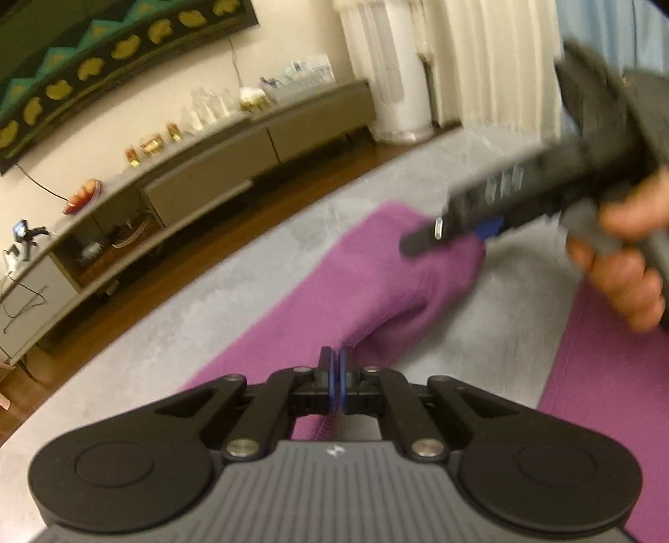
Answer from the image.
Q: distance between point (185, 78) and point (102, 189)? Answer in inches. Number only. 25.1
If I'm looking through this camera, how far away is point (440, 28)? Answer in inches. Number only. 44.8
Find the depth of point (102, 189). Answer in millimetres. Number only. 1068
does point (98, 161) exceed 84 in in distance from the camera No.
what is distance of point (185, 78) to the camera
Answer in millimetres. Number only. 1096
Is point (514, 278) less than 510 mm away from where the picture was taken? Yes.
